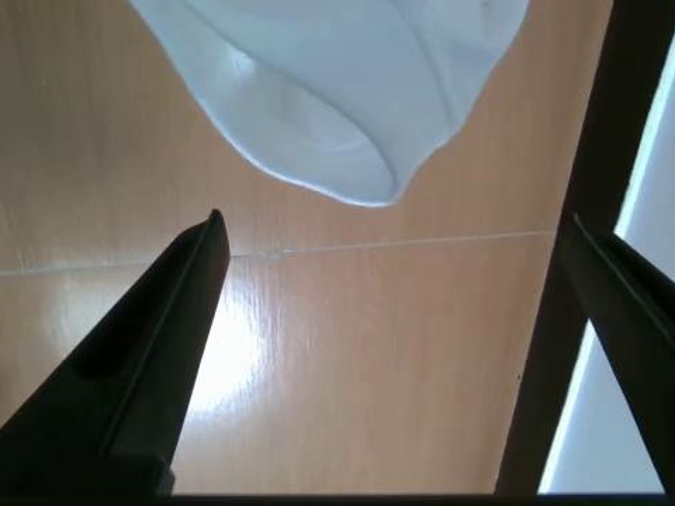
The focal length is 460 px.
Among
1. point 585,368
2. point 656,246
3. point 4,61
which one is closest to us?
point 4,61

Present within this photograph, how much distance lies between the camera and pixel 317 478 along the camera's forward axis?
2.310ft

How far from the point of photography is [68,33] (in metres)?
0.410

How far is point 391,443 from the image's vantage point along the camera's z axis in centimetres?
72.2

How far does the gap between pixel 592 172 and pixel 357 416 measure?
18.77 inches

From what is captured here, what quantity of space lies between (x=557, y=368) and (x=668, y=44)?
45.7 centimetres

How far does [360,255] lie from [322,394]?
214mm

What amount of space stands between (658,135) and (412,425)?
52.6 centimetres

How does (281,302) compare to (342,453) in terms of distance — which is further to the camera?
(342,453)

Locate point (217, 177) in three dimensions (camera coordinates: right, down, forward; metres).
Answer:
(-0.127, -0.080, 0.494)

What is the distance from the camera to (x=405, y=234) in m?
0.584

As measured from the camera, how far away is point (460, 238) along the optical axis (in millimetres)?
609

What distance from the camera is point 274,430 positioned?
0.646 meters

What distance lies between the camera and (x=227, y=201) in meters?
0.505

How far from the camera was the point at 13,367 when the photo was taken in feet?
1.681

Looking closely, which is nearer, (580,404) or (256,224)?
(256,224)

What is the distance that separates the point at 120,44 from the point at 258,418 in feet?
1.557

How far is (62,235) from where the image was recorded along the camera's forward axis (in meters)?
0.475

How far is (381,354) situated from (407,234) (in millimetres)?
183

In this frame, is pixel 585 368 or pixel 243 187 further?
pixel 585 368

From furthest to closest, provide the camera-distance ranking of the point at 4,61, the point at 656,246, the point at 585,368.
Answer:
the point at 585,368
the point at 656,246
the point at 4,61

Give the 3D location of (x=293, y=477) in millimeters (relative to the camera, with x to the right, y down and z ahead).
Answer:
(-66, 339, 690)

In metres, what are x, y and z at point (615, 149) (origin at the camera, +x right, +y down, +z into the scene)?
(0.348, -0.129, 0.551)
